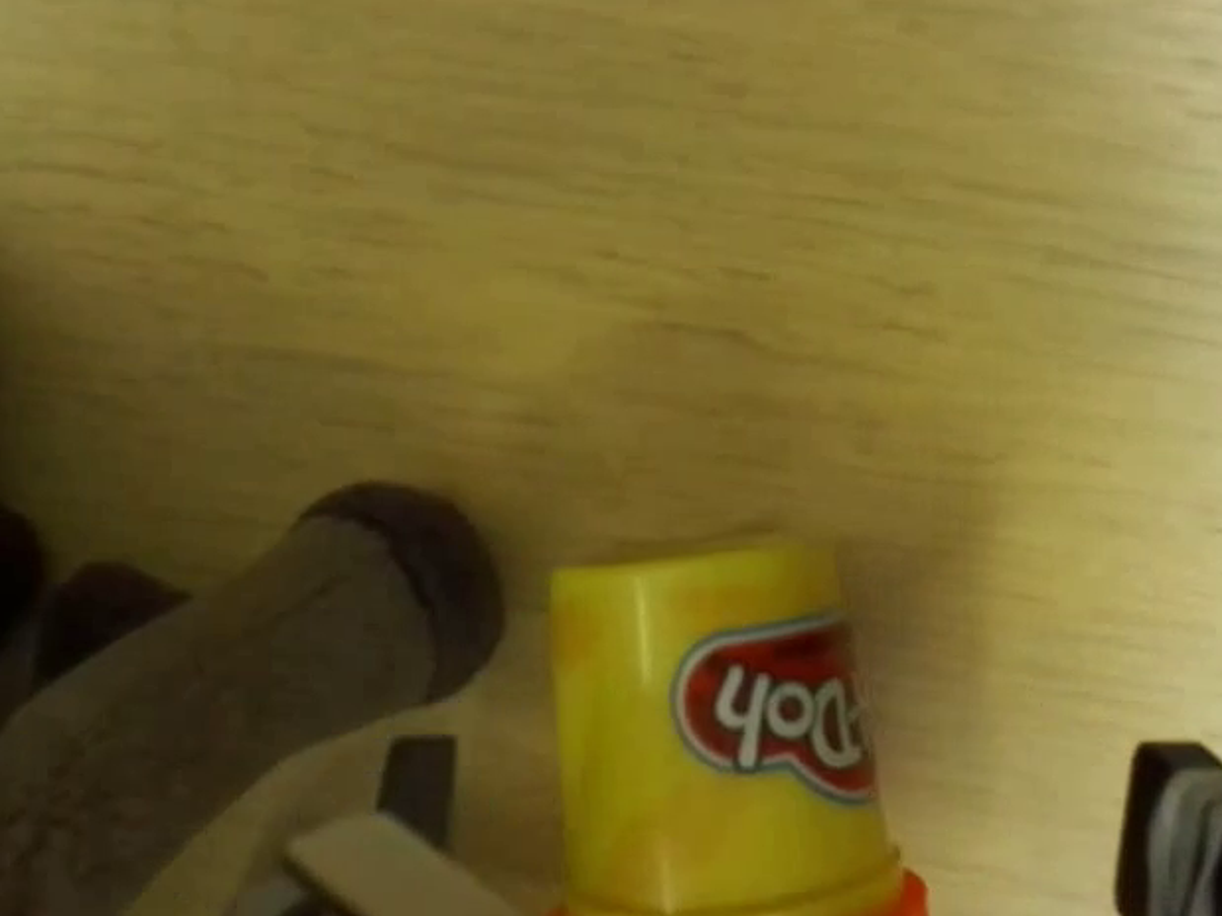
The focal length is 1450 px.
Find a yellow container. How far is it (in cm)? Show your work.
Location: (745, 901)
Opposite edges: (566, 808), (873, 769)
Size in the image = √((873 - 566)² + (808 - 769)²) = 309 px
Actual size ≈ 4.0 cm
Distance = focal length · actual size / size in the image = 1450 · 4.0 / 309 = 18.8 cm
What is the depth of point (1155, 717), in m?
0.211
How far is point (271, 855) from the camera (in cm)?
23.2
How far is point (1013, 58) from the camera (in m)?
0.190
